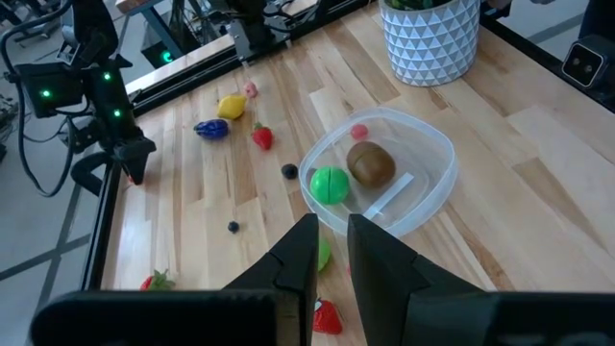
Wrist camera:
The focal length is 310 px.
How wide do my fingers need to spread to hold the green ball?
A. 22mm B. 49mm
B
